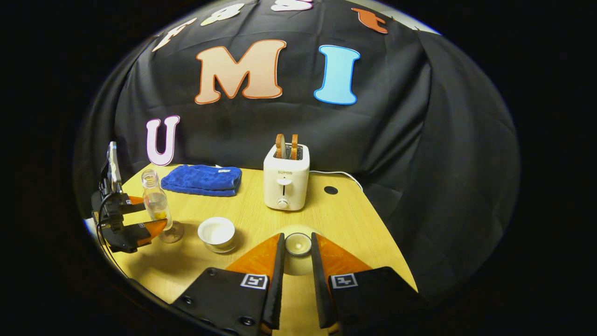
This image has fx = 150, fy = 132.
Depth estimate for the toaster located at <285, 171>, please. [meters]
0.365 meters or so.
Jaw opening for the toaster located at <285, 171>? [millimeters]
115 millimeters
